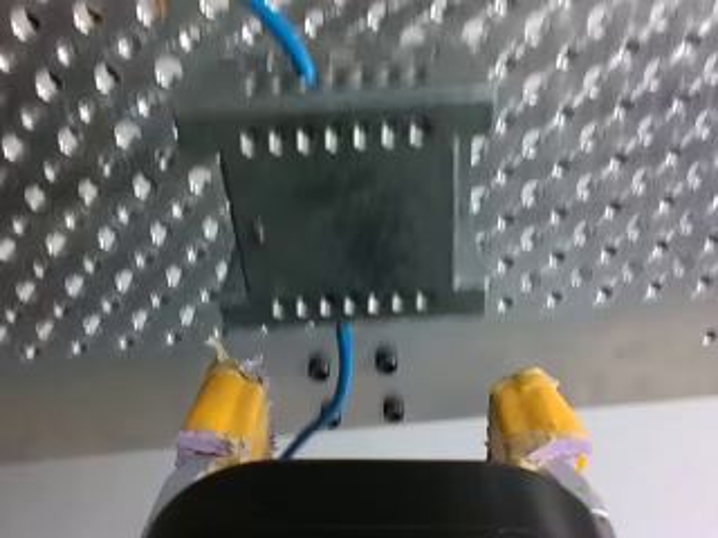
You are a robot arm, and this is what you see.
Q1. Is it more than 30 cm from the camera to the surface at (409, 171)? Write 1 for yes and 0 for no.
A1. 0

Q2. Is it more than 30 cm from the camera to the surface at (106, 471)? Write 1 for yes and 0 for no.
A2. 1

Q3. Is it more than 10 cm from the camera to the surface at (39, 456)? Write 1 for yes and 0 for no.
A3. 1

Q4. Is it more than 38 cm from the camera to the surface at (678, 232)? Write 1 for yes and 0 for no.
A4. 0

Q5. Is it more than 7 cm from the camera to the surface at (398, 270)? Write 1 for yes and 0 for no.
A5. 1

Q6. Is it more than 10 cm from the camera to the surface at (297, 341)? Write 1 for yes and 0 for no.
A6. 1

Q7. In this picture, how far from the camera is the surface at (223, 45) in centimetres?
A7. 22.0 cm.

